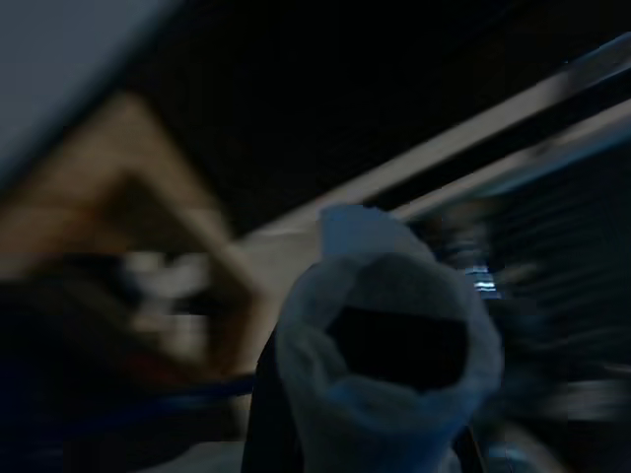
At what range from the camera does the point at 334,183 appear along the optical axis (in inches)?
40.82

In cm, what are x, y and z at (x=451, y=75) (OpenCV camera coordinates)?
(29.3, -35.2, 89.0)

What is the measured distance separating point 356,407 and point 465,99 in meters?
0.930

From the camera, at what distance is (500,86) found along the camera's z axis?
34.86 inches

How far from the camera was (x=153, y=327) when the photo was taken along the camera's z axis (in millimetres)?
760

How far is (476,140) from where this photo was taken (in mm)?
1004

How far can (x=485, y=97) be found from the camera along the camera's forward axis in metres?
0.889

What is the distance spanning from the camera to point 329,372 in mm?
94

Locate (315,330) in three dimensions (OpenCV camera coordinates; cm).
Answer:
(-0.1, 2.3, 9.7)

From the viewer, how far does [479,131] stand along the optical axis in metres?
0.978

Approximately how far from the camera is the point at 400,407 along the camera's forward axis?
0.089 metres

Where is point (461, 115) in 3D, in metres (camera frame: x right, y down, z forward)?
(0.324, -0.269, 0.911)

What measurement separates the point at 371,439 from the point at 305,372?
0.022 metres

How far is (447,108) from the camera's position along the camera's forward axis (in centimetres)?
91.0

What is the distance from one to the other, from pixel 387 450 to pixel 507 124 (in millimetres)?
1038
